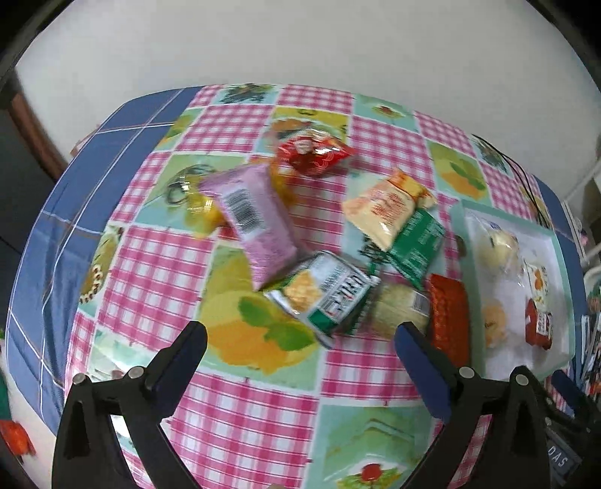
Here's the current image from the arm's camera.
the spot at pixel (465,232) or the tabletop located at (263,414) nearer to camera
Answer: The tabletop located at (263,414).
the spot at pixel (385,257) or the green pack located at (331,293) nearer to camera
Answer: The green pack located at (331,293).
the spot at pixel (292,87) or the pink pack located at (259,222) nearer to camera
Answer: The pink pack located at (259,222).
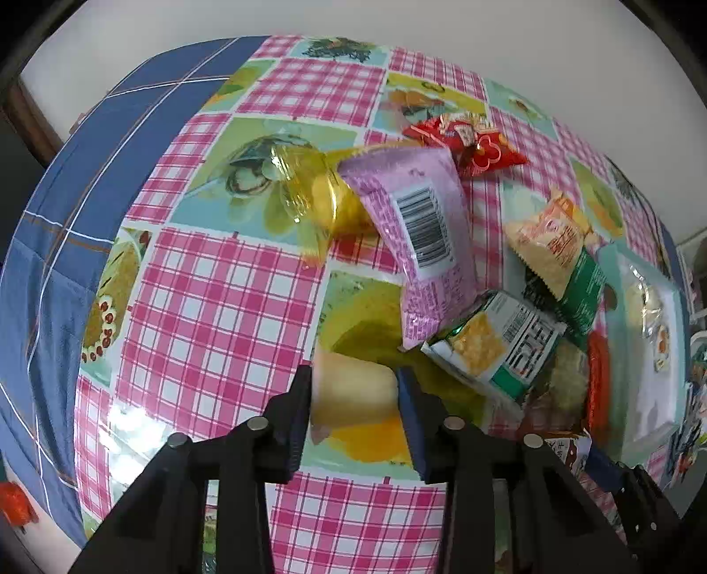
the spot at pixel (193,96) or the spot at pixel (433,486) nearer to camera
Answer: The spot at pixel (433,486).
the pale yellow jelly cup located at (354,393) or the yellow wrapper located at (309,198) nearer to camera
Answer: The pale yellow jelly cup.
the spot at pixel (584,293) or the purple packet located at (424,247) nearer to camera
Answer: The purple packet located at (424,247).
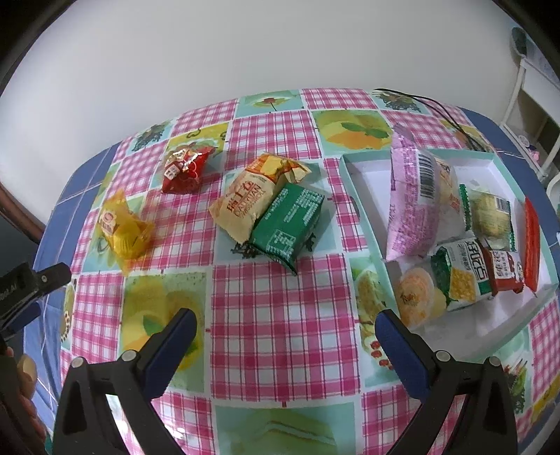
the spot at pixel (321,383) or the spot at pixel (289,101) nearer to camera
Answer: The spot at pixel (321,383).
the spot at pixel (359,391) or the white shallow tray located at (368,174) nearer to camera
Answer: The spot at pixel (359,391).
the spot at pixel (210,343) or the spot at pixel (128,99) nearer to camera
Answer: The spot at pixel (210,343).
